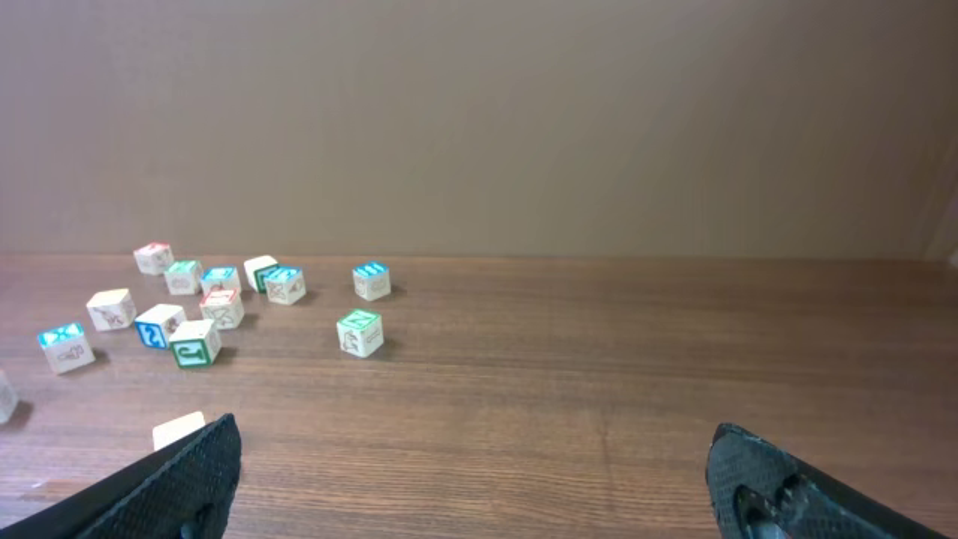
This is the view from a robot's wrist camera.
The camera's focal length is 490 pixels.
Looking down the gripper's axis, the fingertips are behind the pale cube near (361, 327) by 29.4 cm.
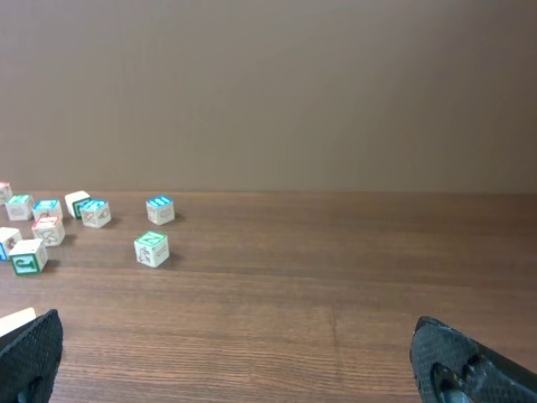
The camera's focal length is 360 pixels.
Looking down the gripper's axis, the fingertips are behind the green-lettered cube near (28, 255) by 28.0 cm.
